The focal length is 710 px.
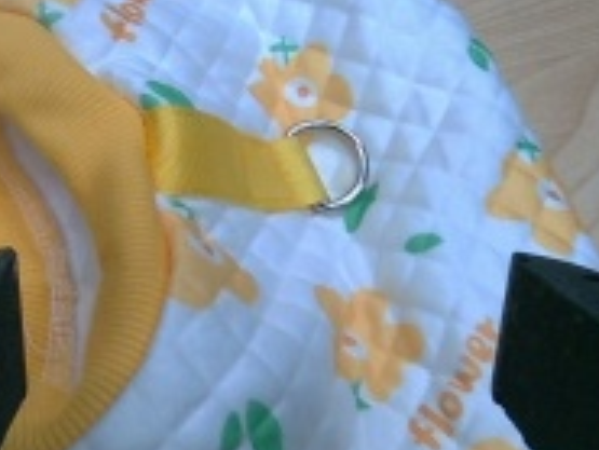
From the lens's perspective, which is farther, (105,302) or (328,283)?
(328,283)

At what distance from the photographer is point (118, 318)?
12.1 centimetres

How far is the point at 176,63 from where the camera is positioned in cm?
16.1

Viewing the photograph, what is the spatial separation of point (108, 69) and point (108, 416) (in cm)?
7.8

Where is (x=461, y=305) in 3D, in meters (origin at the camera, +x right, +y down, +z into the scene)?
(0.034, 0.017, 0.156)

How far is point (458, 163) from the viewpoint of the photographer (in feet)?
0.578

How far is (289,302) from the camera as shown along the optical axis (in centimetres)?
14.4

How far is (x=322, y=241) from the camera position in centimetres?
17.3

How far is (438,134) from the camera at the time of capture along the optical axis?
0.593 ft

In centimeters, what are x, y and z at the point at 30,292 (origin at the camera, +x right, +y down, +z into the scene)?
(-6.1, 1.5, 15.2)

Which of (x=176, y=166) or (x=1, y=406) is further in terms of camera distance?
(x=176, y=166)

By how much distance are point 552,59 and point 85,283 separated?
0.539 ft

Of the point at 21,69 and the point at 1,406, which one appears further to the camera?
the point at 21,69

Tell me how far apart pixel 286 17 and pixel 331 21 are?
1.3 centimetres

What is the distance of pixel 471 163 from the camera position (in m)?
0.175

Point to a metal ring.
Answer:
(325,160)

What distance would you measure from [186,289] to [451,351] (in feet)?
0.198

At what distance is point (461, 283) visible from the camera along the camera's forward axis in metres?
0.159
